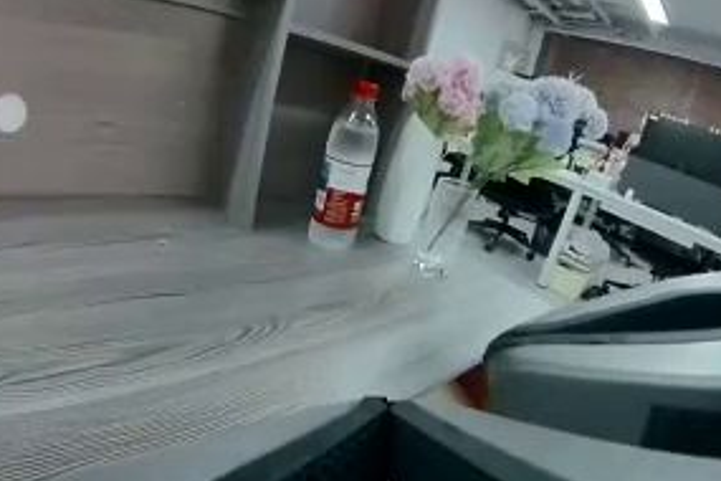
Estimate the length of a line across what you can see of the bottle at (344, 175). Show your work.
Actual size ≈ 21.9 cm
Endpoints: (330, 245), (364, 82)
Apparent size = √((364 − 330)² + (245 − 82)²) = 167 px
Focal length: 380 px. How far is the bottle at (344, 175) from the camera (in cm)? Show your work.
Distance = focal length × actual size / apparent size = 380 × 21.9 / 167 = 49.8 cm
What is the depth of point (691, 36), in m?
3.786
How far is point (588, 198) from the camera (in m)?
2.776
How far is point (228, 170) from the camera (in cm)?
53.9
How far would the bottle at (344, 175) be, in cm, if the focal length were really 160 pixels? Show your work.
Distance = focal length × actual size / apparent size = 160 × 21.9 / 167 = 21.0 cm
